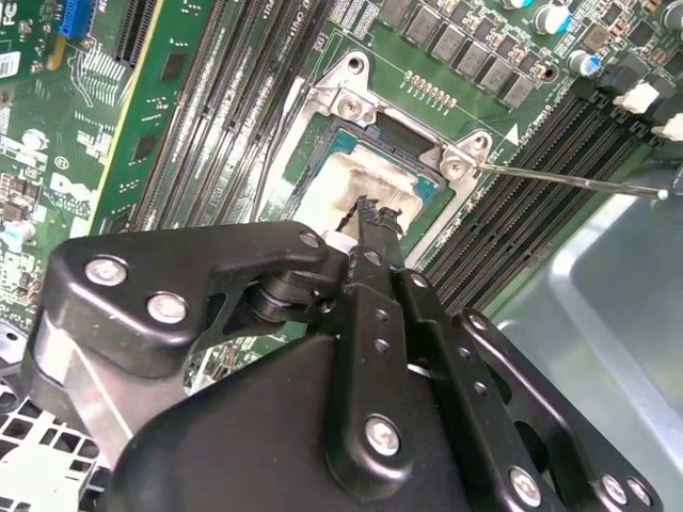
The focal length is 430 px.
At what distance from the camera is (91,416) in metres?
0.064

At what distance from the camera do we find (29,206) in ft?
0.575

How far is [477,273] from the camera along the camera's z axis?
0.635 ft

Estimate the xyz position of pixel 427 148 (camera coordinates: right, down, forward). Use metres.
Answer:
(0.034, -0.040, 0.162)

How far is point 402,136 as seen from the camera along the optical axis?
0.159 meters

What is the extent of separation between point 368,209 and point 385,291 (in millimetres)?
53

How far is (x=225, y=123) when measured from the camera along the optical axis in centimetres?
15.6

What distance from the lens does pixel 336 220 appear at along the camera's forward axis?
172 mm

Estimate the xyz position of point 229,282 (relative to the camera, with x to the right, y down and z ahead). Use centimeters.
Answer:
(-2.3, 0.6, 9.0)

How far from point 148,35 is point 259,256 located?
6.9cm

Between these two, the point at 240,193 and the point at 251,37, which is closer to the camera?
the point at 251,37

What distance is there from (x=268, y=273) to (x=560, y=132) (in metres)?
0.126

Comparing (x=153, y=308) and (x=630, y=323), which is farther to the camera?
(x=630, y=323)

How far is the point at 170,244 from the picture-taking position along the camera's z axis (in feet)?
0.272

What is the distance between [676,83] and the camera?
0.152 m

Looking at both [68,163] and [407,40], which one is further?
[68,163]

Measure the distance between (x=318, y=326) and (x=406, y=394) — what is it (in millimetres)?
39

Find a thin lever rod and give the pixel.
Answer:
[566, 177]
